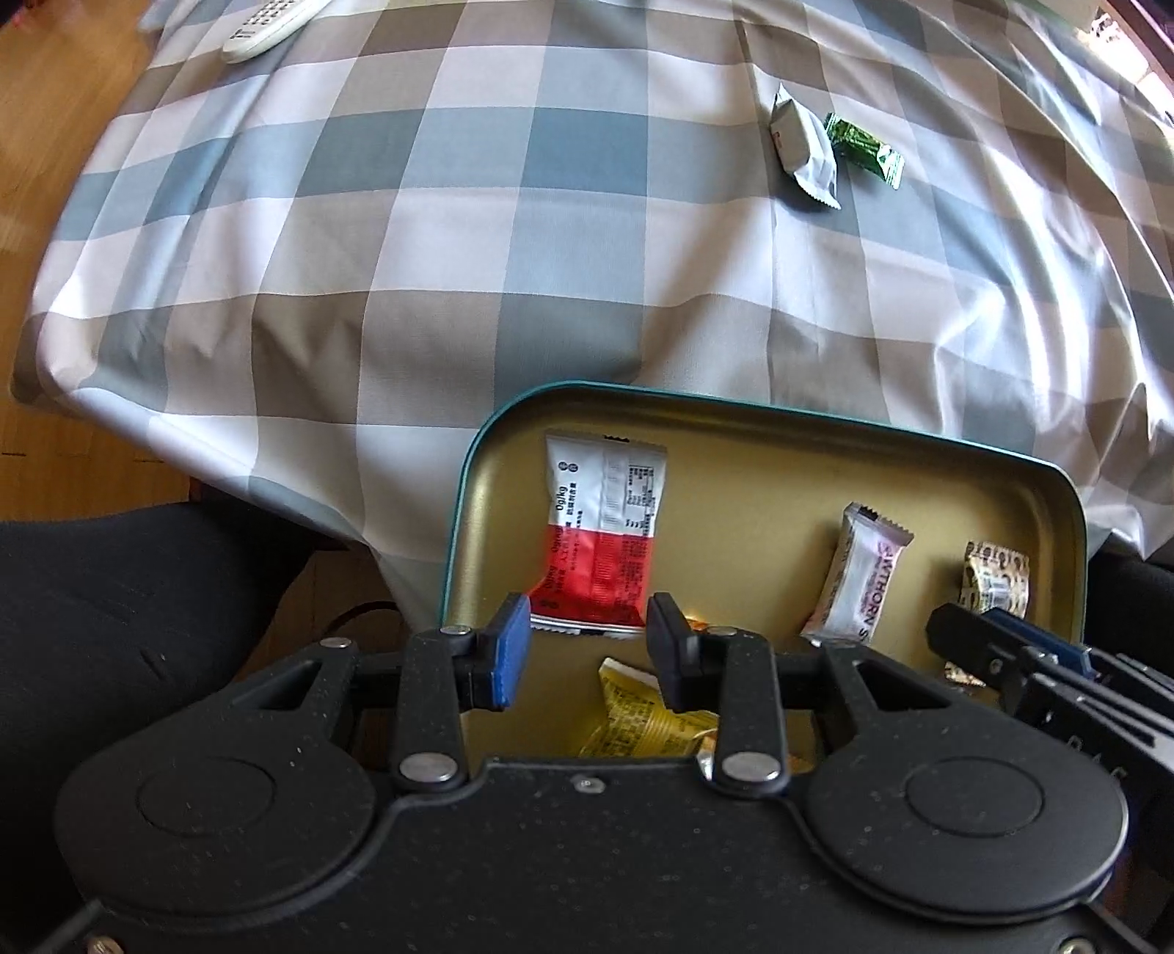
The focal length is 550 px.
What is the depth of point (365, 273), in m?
0.230
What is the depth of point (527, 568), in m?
0.207
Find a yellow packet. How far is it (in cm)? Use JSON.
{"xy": [639, 719], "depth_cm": 18.2}
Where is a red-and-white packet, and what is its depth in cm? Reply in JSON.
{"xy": [602, 542], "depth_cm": 19.9}
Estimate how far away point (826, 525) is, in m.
0.219
